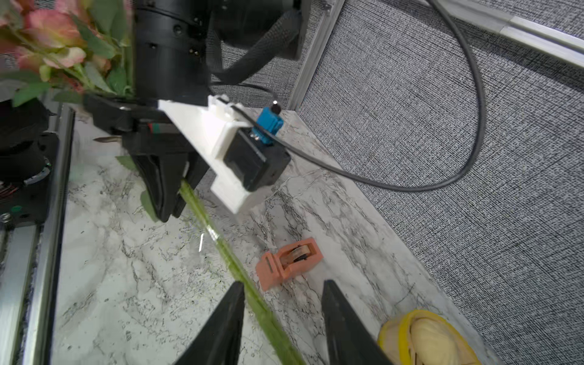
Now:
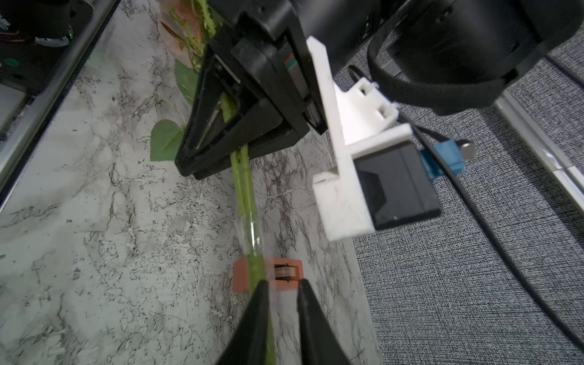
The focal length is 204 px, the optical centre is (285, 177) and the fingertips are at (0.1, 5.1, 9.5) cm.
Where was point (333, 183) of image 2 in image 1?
[217, 180]
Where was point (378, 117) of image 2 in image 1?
[227, 116]
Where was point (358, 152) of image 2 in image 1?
[217, 154]
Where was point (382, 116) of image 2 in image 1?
[228, 114]
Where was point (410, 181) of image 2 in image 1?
[253, 152]
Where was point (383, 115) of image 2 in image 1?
[228, 114]
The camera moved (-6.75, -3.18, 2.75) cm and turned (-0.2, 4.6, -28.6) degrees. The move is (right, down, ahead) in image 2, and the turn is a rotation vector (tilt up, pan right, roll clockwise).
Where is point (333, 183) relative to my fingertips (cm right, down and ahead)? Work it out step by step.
Match in image 1: (217, 180)
Lens distortion: small
With the camera's turn undone = (217, 180) rotated by (0.2, -4.6, 28.6) degrees = (206, 141)
Disparity in x = 206 − 333 = -127 px
Pixels from centre = 206 − 285 = -79 px
Depth = (focal length × move right − pixels from centre × move ahead) / disparity = (204 × (-6.75) − (-79) × 2.75) / (-127) = (-1377 − (-217.25)) / (-127) = -1159.75 / (-127) = 9.1 cm
Right of the camera = (x − centre x) × depth / focal length = (333 − 285) × 9.1 / 204 = 2.1 cm
Down from the camera = (y − centre y) × depth / focal length = (183 − 177) × 9.1 / 204 = 0.3 cm
Offset = (right, down, depth) − fingertips = (2.1, 0.3, 9.1) − (0.1, 5.1, 9.5) = (2.0, -4.8, -0.4) cm
Between the fingers? no
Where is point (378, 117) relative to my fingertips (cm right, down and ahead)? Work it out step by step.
Match in image 1: (227, 116)
Lens distortion: small
With the camera's turn undone = (227, 116) rotated by (0.2, -4.6, 28.6) degrees = (247, 89)
Disparity in x = 247 − 378 = -131 px
Pixels from centre = 247 − 285 = -38 px
Depth = (focal length × move right − pixels from centre × move ahead) / disparity = (204 × (-6.75) − (-38) × 2.75) / (-131) = (-1377 − (-104.5)) / (-131) = -1272.5 / (-131) = 9.7 cm
Right of the camera ≈ 4.5 cm
Down from the camera ≈ -2.7 cm
Offset = (right, down, depth) − fingertips = (4.5, -2.7, 9.7) − (0.1, 5.1, 9.5) = (4.4, -7.8, 0.2) cm
Between the fingers? no
